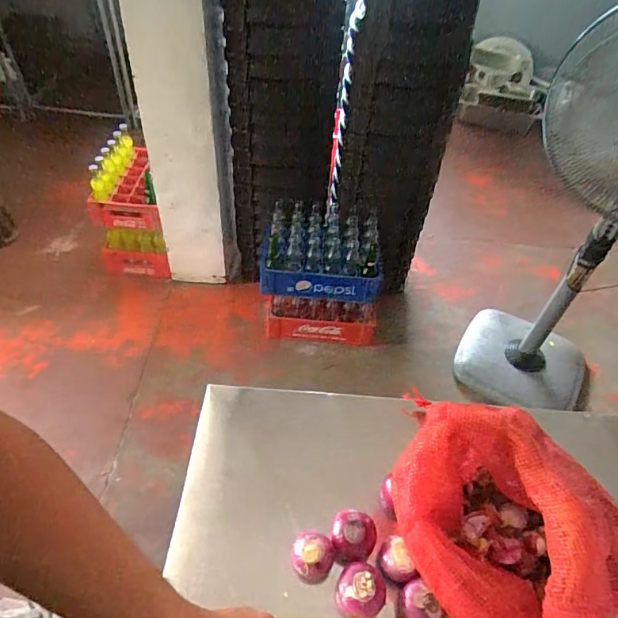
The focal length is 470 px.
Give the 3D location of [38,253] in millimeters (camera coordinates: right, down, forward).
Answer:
(-1119, -228, 1946)

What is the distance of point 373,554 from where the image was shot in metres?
0.537

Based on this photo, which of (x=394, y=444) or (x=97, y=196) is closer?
(x=394, y=444)

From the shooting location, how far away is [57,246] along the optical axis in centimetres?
191.6

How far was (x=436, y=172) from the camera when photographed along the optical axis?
4.979 feet

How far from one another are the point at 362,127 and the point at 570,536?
1296 mm

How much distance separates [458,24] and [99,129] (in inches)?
59.81

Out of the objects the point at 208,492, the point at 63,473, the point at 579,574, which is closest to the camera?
the point at 63,473

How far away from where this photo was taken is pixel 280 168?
171.6 cm

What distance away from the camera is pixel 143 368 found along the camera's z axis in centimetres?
169.2

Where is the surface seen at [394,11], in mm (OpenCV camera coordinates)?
(188, -657, 1038)

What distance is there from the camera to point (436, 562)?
0.457m

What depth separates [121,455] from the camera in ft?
4.565

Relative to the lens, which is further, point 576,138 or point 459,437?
point 576,138

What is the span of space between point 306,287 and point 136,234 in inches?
28.52

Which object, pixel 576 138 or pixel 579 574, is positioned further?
pixel 576 138

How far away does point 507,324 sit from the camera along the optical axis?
5.881ft

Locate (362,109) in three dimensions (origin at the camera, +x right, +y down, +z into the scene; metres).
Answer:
(0.160, -0.595, 1.404)

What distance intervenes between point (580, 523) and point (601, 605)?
62 millimetres

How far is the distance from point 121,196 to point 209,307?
0.516 metres

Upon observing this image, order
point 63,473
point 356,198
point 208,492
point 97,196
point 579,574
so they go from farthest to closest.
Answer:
point 97,196
point 356,198
point 208,492
point 579,574
point 63,473

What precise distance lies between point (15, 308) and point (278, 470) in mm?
1668

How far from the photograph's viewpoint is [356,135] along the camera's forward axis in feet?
4.827
